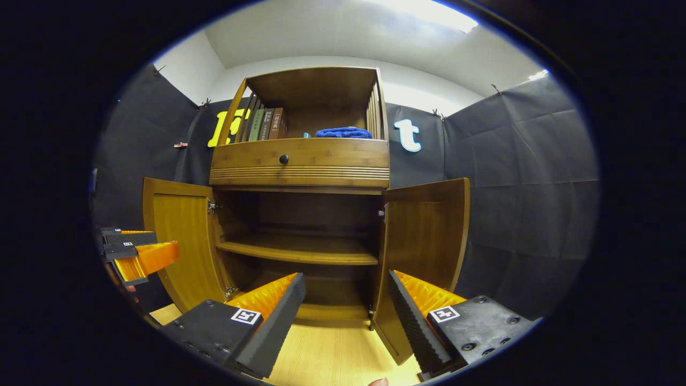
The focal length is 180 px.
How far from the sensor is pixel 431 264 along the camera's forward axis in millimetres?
238

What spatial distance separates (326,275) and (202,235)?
67.0cm

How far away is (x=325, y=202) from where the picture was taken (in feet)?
2.85

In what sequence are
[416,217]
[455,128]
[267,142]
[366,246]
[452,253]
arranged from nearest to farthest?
[452,253] → [416,217] → [267,142] → [366,246] → [455,128]

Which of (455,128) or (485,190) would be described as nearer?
(485,190)

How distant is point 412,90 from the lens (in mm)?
1302

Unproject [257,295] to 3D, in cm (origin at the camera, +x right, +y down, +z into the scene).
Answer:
(-6.2, 7.9, 9.2)

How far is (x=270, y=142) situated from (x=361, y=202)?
0.58 metres

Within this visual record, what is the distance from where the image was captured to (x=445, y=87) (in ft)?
4.44

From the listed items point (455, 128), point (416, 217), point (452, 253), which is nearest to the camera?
point (452, 253)

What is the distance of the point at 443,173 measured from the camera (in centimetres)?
119.4

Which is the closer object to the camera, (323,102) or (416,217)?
(416,217)

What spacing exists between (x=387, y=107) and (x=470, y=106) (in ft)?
2.28

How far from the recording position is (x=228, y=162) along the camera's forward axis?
43.9 centimetres

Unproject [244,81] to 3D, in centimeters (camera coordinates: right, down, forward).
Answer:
(-43.0, -56.4, 48.4)

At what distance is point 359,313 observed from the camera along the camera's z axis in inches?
21.25

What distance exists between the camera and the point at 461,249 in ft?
0.58

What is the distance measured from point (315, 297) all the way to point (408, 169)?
3.504 feet

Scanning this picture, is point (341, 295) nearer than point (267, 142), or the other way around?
point (267, 142)

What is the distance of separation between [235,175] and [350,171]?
1.120 ft

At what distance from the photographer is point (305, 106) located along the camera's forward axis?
0.83 meters

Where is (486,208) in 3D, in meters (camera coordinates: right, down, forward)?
(0.846, 0.075, 0.769)

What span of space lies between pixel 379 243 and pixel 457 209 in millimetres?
352
